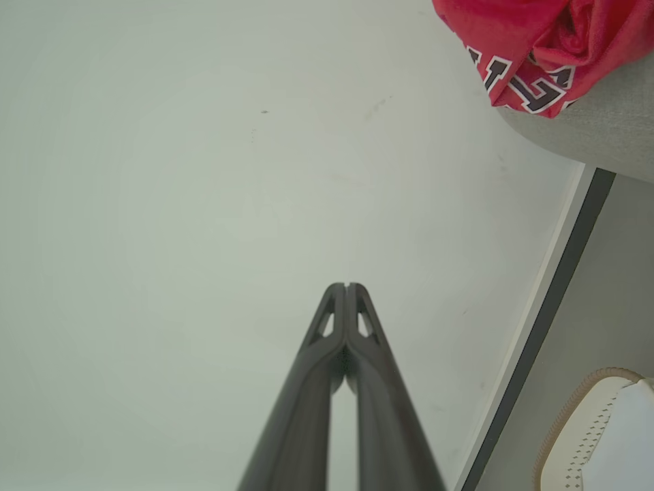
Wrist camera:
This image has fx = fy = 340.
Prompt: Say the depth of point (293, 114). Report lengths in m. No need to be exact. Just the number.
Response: 0.52

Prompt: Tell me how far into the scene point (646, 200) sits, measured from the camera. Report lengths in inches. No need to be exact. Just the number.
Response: 19

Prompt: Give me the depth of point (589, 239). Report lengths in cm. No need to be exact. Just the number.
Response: 58

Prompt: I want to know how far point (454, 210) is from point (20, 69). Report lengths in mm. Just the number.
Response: 696

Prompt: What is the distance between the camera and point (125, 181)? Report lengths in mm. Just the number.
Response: 558

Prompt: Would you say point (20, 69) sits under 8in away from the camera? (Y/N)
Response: N.

